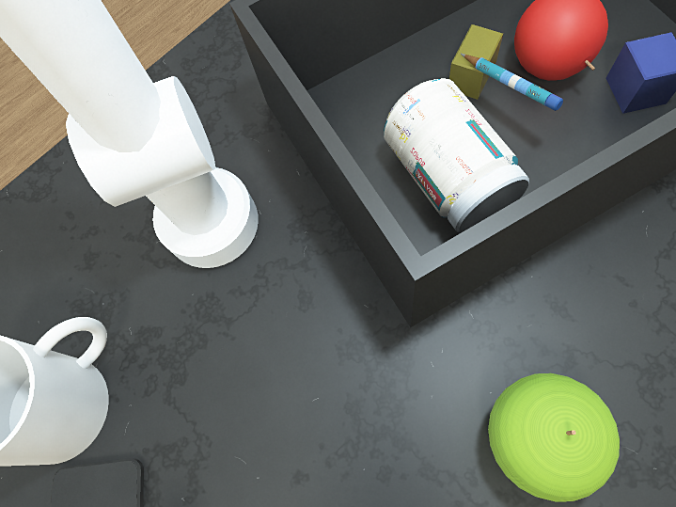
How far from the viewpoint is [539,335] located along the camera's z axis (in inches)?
15.57

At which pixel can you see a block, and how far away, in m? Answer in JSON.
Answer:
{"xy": [477, 48], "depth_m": 0.451}

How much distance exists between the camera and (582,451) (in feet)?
0.98

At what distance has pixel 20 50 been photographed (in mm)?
243

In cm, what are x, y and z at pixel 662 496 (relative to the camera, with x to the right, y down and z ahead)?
(22.3, 16.7, 34.7)

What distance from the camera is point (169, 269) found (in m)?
0.45

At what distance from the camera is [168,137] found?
31.1 centimetres

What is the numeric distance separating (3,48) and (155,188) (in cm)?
162.5

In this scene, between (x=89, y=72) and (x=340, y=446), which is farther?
(x=340, y=446)

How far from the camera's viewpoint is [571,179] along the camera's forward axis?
310 mm

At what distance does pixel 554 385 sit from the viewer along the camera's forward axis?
0.32 metres

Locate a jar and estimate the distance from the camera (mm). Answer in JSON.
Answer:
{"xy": [453, 153], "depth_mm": 378}

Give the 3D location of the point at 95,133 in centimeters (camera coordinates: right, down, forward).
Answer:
(-13.8, -6.9, 29.6)

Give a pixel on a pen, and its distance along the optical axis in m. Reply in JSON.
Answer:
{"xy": [515, 82], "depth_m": 0.414}

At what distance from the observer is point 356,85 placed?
49.7 centimetres

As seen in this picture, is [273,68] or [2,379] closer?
[273,68]

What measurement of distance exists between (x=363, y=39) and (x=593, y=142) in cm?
22.8

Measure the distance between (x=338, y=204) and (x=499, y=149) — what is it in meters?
0.13

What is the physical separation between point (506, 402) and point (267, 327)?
19.4 centimetres

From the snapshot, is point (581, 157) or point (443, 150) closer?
point (443, 150)
